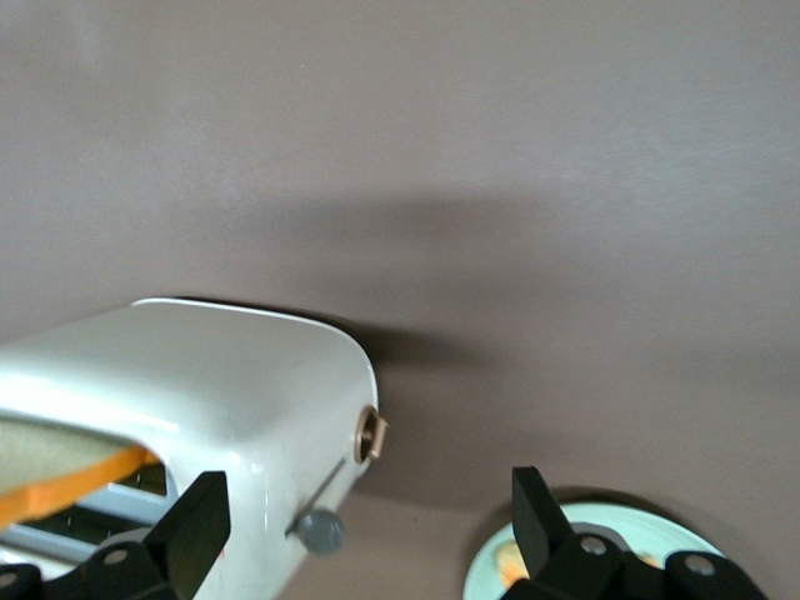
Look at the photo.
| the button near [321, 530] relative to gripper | 3.1 centimeters left, 6.8 centimeters down and 7.1 centimeters forward |
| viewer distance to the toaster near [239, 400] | 24.1 centimeters |
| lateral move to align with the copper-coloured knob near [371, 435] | 1.4 centimeters left |
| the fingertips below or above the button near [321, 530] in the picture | above |
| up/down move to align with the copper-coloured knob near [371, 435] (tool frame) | 6.3 centimeters down |
